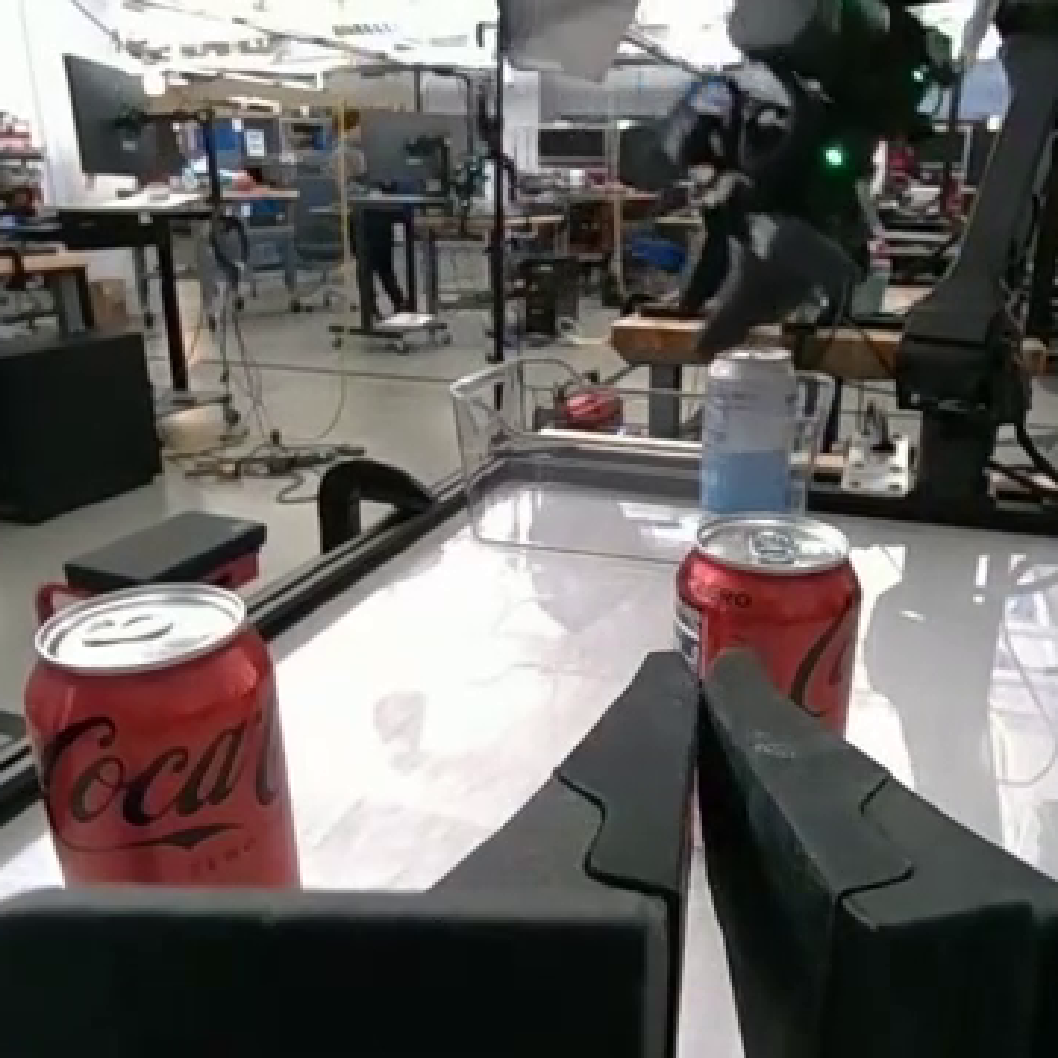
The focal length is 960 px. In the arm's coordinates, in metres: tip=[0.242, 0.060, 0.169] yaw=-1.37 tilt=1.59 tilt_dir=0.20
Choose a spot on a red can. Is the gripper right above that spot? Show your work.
Red can: pixel (154, 721)
Where the gripper would land: below the picture
Error right in the picture: about -0.132 m
Error up in the picture: about 0.123 m
Picture right, in the arm's axes = (cos(yaw), sin(yaw)) = (cos(-1.37), sin(-1.37)) = (0.199, -0.980)
Picture up, in the arm's axes = (-sin(yaw), cos(yaw)) = (0.980, 0.199)
Move = error right * picture right + error up * picture up = -0.132 * (0.199, -0.980) + 0.123 * (0.980, 0.199) = (0.094, 0.154) m
Target = tip + move = (0.242, 0.060) + (0.094, 0.154) = (0.336, 0.214) m
Distance to move = sqrt(0.094^2 + 0.154^2) = 0.180 m
Lined up (within 0.02 m)? 0.180 >= 0.02, so no
